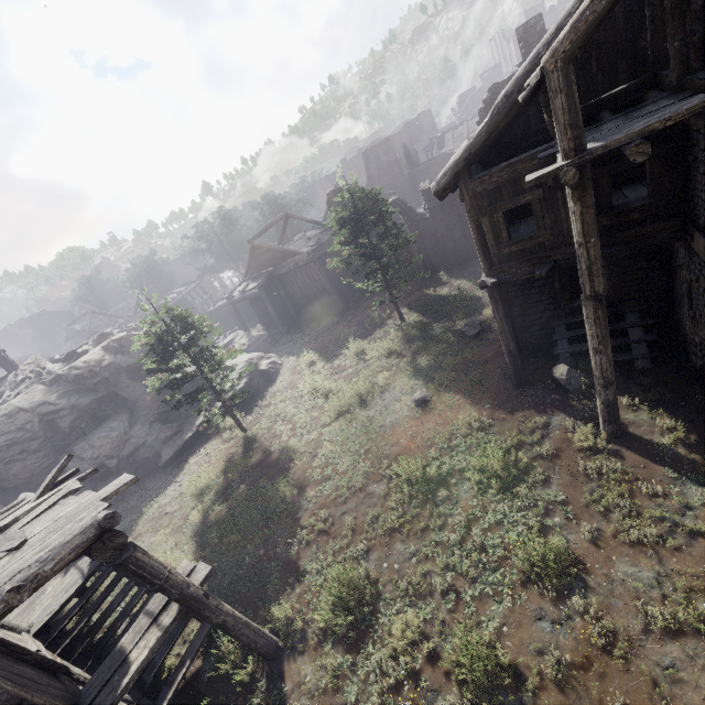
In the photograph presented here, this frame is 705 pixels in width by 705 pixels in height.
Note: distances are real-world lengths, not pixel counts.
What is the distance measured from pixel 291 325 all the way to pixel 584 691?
93.3 ft

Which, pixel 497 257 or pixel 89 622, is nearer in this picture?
pixel 497 257

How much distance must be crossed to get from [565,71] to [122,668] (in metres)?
13.1

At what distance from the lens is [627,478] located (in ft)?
27.6

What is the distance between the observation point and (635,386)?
10.7 metres

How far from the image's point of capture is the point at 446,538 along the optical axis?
910 centimetres

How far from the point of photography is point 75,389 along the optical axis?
19922mm

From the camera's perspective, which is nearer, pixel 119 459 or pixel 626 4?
pixel 626 4

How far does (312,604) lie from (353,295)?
23475 mm

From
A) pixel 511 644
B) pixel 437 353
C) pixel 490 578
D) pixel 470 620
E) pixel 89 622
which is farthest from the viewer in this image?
pixel 437 353

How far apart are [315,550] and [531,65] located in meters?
13.5

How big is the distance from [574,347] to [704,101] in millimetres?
8314

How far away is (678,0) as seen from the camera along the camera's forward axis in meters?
6.47

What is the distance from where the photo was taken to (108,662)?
22.0 feet

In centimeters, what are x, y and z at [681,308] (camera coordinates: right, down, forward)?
(971, -129, 1041)

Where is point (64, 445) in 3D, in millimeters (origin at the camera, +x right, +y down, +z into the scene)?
(-15705, 5075, 19219)

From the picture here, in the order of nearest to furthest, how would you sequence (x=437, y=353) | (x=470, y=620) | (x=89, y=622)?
(x=470, y=620) < (x=89, y=622) < (x=437, y=353)

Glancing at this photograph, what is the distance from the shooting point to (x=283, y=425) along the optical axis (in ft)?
56.3

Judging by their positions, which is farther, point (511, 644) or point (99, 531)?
point (511, 644)

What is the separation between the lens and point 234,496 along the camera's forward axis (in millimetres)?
14188

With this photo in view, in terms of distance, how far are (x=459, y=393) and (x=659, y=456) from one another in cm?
626

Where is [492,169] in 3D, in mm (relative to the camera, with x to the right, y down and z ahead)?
(3707, -4841, 9305)

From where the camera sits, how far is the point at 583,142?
634 centimetres
